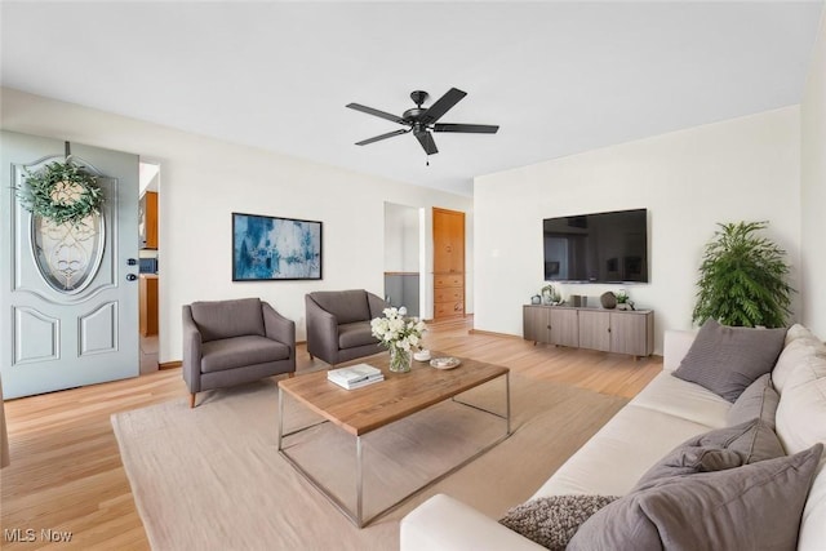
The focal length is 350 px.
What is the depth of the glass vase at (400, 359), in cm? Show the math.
Edges: (400, 347), (400, 373)
True size ≈ 17.1 cm
Size in the image = 373 − 347 = 26 px
Depth = focal length × true size ÷ size in the image = 350 × 17.1 ÷ 26 = 230.2 cm
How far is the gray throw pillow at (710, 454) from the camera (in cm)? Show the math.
Edges: (633, 487), (785, 451)
True size ≈ 37.4 cm
Size in the image = √((785 − 633)² + (487 − 451)²) = 156 px
Depth = focal length × true size ÷ size in the image = 350 × 37.4 ÷ 156 = 83.9 cm
